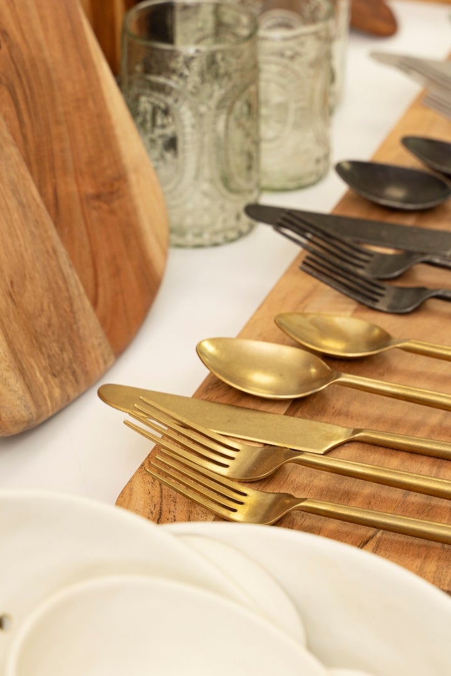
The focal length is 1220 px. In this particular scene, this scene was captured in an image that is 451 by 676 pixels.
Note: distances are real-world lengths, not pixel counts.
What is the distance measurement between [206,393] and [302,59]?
0.26m

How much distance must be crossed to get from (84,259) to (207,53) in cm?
14

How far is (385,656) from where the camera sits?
36 cm

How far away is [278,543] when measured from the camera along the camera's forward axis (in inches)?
14.7

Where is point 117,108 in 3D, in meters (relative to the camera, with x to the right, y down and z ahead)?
(-0.06, -0.13, 0.67)

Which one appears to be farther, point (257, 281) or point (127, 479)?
point (257, 281)

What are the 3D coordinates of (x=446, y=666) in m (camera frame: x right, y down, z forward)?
(0.06, 0.09, 0.34)

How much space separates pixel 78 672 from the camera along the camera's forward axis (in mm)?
354

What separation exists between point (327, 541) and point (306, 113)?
460 millimetres

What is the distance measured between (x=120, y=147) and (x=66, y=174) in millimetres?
42

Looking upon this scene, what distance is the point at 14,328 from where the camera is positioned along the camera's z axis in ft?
1.87

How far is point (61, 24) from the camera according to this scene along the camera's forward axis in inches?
25.6

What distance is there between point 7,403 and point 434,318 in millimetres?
231

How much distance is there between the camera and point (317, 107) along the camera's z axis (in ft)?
2.55

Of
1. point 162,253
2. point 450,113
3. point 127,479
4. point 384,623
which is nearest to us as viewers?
point 384,623

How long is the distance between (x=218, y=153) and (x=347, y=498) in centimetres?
25

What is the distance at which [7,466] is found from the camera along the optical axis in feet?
1.95

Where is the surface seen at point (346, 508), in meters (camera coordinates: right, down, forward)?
(0.05, 0.07, 0.51)

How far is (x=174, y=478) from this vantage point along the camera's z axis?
1.75 feet

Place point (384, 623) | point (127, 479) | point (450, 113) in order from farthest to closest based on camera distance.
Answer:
point (450, 113), point (127, 479), point (384, 623)

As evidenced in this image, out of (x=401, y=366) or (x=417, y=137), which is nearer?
(x=401, y=366)

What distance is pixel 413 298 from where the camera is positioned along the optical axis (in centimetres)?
65
